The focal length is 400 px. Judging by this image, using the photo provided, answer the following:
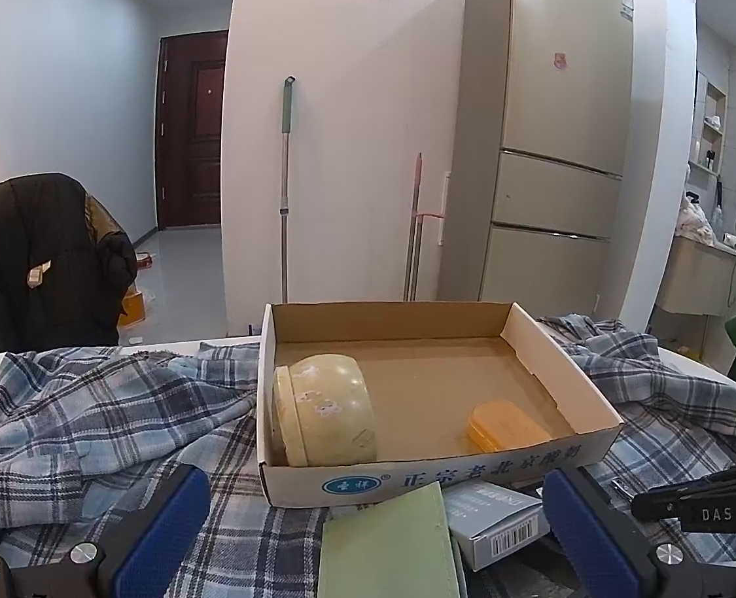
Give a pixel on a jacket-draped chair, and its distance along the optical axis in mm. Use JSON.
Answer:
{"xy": [44, 262], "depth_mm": 1002}

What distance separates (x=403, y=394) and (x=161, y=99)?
4.480 meters

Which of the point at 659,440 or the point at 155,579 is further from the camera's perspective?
the point at 659,440

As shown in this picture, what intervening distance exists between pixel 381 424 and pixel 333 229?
145.5 centimetres

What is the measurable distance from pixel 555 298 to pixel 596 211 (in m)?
0.372

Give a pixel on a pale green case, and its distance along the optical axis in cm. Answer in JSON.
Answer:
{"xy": [388, 583], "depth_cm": 14.2}

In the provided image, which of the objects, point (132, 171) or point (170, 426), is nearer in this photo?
point (170, 426)

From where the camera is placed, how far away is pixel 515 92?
110.0cm

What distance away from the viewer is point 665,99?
3.942 ft

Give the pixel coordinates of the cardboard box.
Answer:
[443, 479]

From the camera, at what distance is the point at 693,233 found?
1.439 metres

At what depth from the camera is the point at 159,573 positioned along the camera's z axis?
65 millimetres

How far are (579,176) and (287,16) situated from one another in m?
1.276

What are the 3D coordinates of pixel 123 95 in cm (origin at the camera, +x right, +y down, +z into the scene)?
(-212.6, -186.7, 274.1)

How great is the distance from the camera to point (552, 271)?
1.358 metres

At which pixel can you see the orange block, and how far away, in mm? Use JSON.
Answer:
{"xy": [506, 426], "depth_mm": 254}

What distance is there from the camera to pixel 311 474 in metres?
0.189

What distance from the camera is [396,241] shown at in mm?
1731

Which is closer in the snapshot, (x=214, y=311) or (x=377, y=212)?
(x=377, y=212)

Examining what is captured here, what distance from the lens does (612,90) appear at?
3.613ft

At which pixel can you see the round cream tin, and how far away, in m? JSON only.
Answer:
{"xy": [322, 410], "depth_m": 0.192}

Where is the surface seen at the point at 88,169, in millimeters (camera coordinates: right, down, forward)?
(-2044, -1026, 2340)
